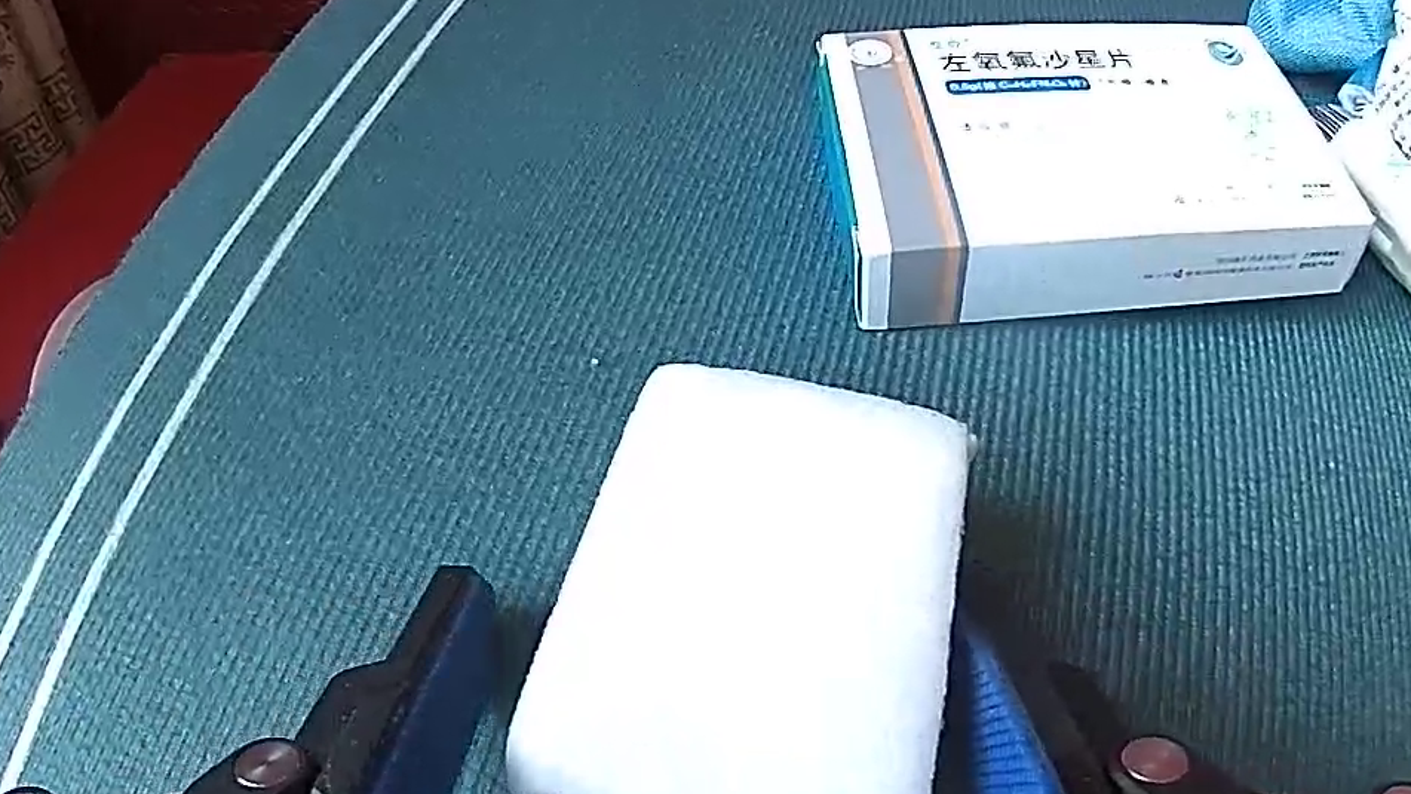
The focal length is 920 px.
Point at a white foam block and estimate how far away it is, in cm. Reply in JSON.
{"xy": [730, 698], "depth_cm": 9.2}
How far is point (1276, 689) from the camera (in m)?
0.115
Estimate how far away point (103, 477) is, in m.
0.141
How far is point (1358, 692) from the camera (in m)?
0.113
